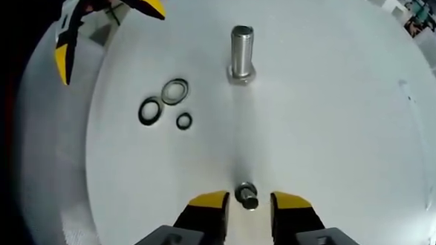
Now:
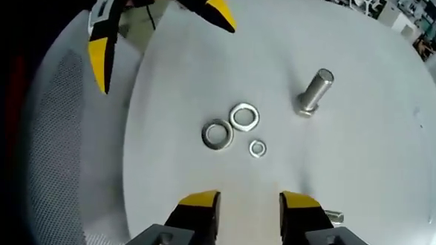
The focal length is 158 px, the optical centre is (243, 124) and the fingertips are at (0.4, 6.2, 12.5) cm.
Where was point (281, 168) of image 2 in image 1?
[207, 141]
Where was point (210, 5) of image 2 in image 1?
[143, 0]
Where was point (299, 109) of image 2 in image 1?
[232, 77]
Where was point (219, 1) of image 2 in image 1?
out of view
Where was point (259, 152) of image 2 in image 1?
[185, 125]
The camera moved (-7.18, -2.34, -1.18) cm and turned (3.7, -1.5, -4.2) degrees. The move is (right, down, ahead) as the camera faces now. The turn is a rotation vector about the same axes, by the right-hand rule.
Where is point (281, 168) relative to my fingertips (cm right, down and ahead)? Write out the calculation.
Match in image 1: (207, 141)
Lens distortion: small
Without the rotation = (207, 141) rotated by (-3.7, 1.5, 4.2) degrees = (210, 149)
Shift in x = 210 − 281 = -71 px
Pixels from centre = 210 − 243 = -33 px
Depth = (focal length × move right − pixels from centre × move ahead) / shift = (158 × (-7.18) − (-33) × (-1.18)) / (-71) = (-1134.44 − 38.94) / (-71) = -1173.38 / (-71) = 16.5 cm
Right of the camera ≈ 4.1 cm
Down from the camera ≈ 4.8 cm
From the fingertips = (right, down, depth) − fingertips = (4.1, 4.8, 16.5) − (0.4, 6.2, 12.5) = (3.7, -1.4, 4.0) cm
Would the fingertips close on that exact spot? no
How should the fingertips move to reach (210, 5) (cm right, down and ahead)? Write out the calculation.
Match in image 1: (143, 0)
Lens distortion: too large to triangulate
Depth ≈ 13.1 cm
Right of the camera ≈ -3.6 cm
Down from the camera ≈ -12.7 cm
From the fingertips = (right, down, depth) − fingertips = (-3.6, -12.7, 13.1) − (0.4, 6.2, 12.5) = (-4.0, -18.9, 0.6) cm
Would the fingertips close on that exact spot? no
